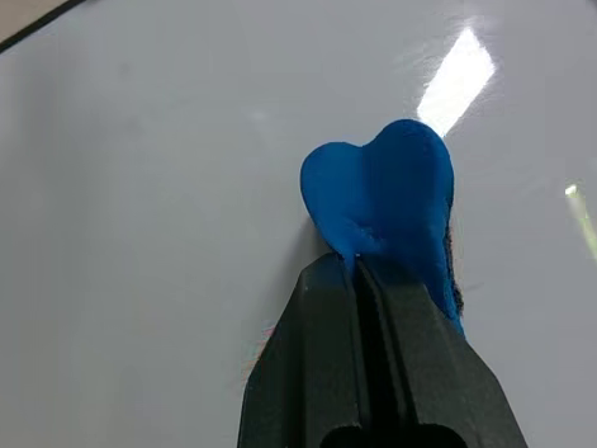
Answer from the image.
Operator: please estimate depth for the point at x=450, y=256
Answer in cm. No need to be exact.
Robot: 11
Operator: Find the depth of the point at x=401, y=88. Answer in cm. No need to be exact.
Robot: 13
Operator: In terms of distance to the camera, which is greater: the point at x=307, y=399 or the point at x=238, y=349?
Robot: point at x=238, y=349
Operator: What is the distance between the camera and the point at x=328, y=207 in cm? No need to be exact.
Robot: 11
